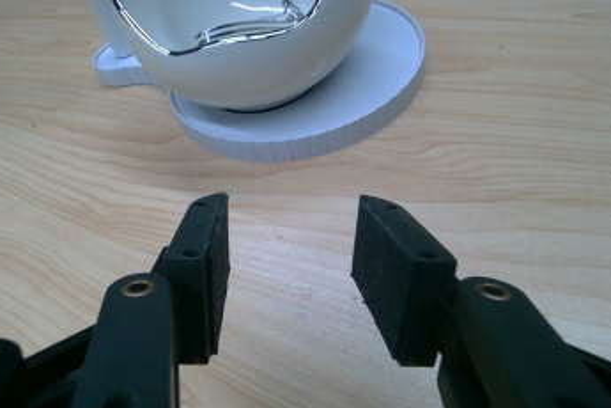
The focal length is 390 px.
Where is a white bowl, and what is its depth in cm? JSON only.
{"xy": [239, 54], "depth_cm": 17.0}
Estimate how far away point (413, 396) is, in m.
0.133
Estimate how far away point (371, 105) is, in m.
0.207
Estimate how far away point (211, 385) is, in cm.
15.1
